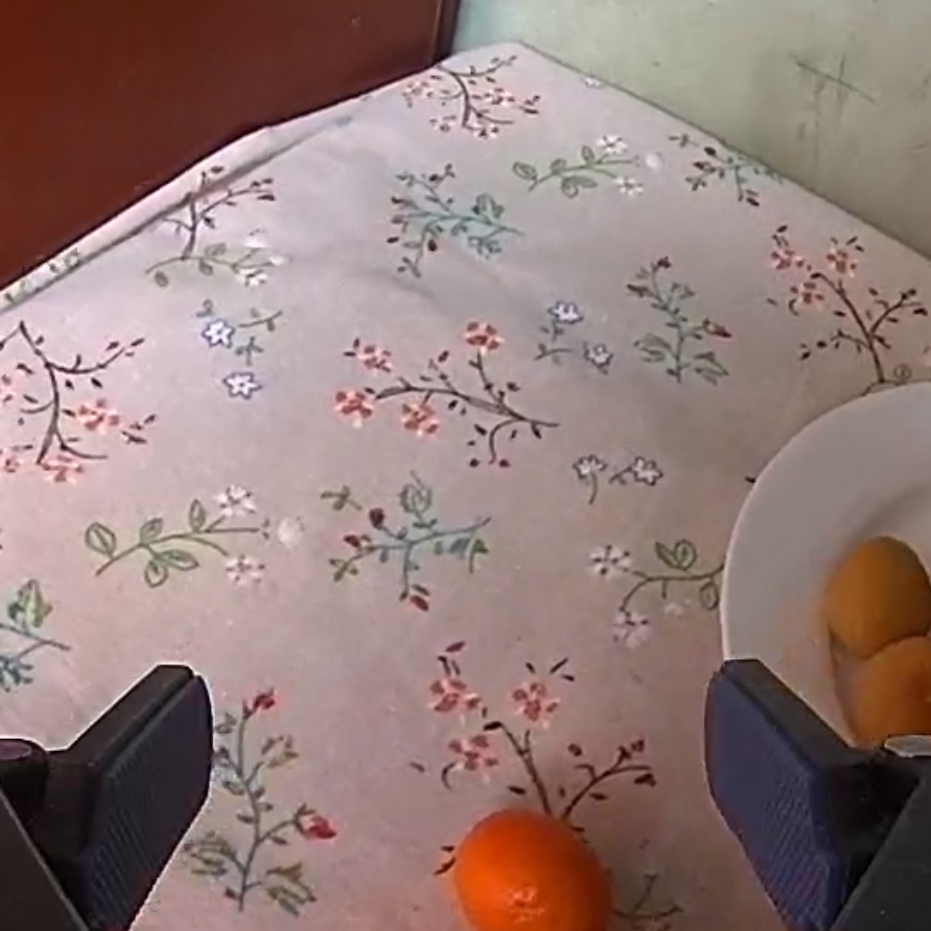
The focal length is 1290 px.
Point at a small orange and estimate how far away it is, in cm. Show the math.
Pixel: (533, 888)
Edge pixels: (463, 916), (591, 852)
Size in pixels = √((591 − 463)² + (916 − 852)²) = 143 px
True size ≈ 2.8 cm
Distance from the camera = focal length × true size / size in pixels = 1290 × 2.8 / 143 = 25.3 cm
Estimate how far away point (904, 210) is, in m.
0.430
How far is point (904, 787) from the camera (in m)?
0.098
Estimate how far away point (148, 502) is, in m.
0.316
